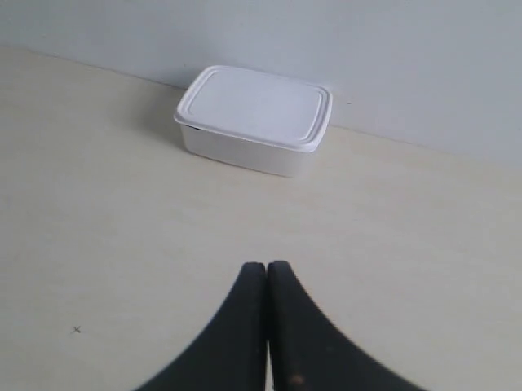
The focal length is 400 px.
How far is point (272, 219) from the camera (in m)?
0.475
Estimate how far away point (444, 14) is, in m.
0.421
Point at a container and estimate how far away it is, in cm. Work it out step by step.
Pixel: (259, 121)
Edges: (180, 101), (322, 135)
Size in the image = sqrt((322 - 180)**2 + (135 - 101)**2) = 146 px
True size ~ 18.7 cm
Depth = focal length * true size / size in the image = 400 * 18.7 / 146 = 51.2 cm
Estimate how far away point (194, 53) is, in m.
0.576
